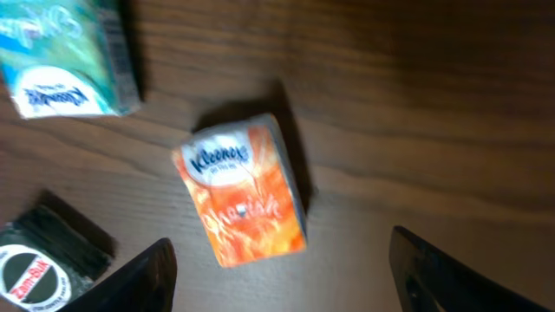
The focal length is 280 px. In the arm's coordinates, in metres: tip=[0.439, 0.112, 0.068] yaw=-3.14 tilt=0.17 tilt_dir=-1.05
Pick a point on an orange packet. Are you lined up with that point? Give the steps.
Orange packet: at (231, 160)
Spot straight below the gripper: (283, 196)
Offset right in the picture: about -0.026 m
Offset up in the picture: about 0.019 m
Picture right, in the arm's axes = (cos(yaw), sin(yaw)) = (cos(-3.14), sin(-3.14)) = (-1.000, -0.002)
Picture up, in the arm's axes = (-sin(yaw), cos(yaw)) = (0.002, -1.000)
Move = offset right * picture right + offset up * picture up = -0.026 * (-1.000, -0.002) + 0.019 * (0.002, -1.000) = (0.026, -0.019) m
Target = tip + move = (0.439, 0.112) + (0.026, -0.019) = (0.465, 0.093) m
Length of the move = sqrt(0.026^2 + (-0.019)^2) = 0.032 m
Lined up (within 0.02 m)? 0.032 >= 0.02, so no
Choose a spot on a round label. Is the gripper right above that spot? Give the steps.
Round label: at (53, 94)
Spot straight below the gripper: (283, 196)
Offset right in the picture: about -0.109 m
Offset up in the picture: about 0.050 m
Picture right, in the arm's axes = (cos(yaw), sin(yaw)) = (cos(-3.14), sin(-3.14)) = (-1.000, -0.002)
Picture up, in the arm's axes = (-sin(yaw), cos(yaw)) = (0.002, -1.000)
Move = offset right * picture right + offset up * picture up = -0.109 * (-1.000, -0.002) + 0.050 * (0.002, -1.000) = (0.109, -0.050) m
Target = tip + move = (0.439, 0.112) + (0.109, -0.050) = (0.548, 0.062) m
Length of the move = sqrt(0.109^2 + (-0.050)^2) = 0.120 m
Lined up (within 0.02 m)? 0.120 >= 0.02, so no
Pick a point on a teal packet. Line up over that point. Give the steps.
Teal packet: at (64, 55)
Spot straight below the gripper: (283, 196)
Offset right in the picture: about -0.099 m
Offset up in the picture: about 0.067 m
Picture right, in the arm's axes = (cos(yaw), sin(yaw)) = (cos(-3.14), sin(-3.14)) = (-1.000, -0.002)
Picture up, in the arm's axes = (-sin(yaw), cos(yaw)) = (0.002, -1.000)
Move = offset right * picture right + offset up * picture up = -0.099 * (-1.000, -0.002) + 0.067 * (0.002, -1.000) = (0.099, -0.067) m
Target = tip + move = (0.439, 0.112) + (0.099, -0.067) = (0.538, 0.045) m
Length of the move = sqrt(0.099^2 + (-0.067)^2) = 0.120 m
Lined up before the move (within 0.02 m)? 0.120 >= 0.02, so no
